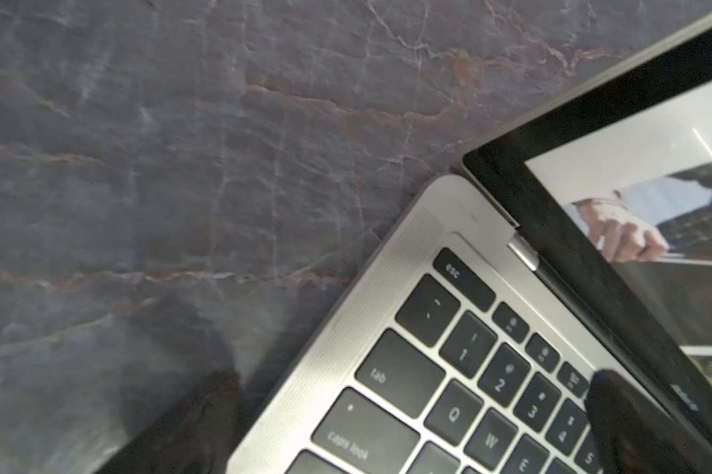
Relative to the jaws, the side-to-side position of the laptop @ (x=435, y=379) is 0.01 m to the right.
